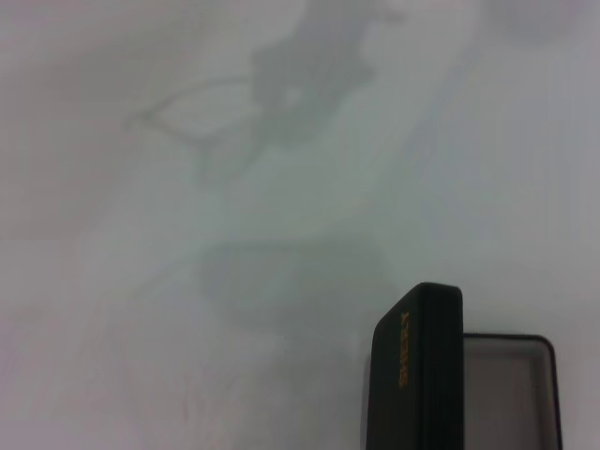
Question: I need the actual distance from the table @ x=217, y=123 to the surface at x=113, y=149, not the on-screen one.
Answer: 0.072 m

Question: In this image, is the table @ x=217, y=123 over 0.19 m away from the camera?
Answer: Yes

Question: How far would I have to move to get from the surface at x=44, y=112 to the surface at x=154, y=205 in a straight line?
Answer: 0.114 m

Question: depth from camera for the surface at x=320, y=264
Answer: 0.353 m

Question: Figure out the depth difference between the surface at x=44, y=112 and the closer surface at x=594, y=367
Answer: 0.098 m

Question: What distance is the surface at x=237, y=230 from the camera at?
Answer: 0.367 m

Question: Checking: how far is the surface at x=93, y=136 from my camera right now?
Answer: 0.395 m

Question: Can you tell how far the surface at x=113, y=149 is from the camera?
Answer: 0.389 m

